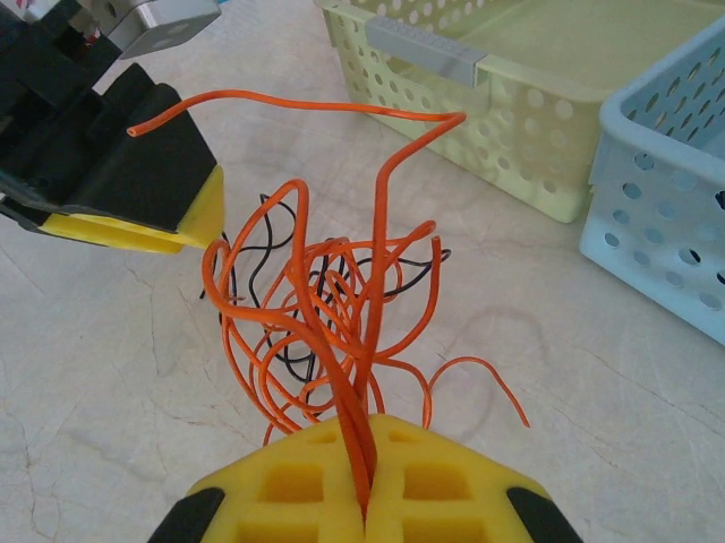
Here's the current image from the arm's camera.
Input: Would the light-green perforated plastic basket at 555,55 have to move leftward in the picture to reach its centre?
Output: yes
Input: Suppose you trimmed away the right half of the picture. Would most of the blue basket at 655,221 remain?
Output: no
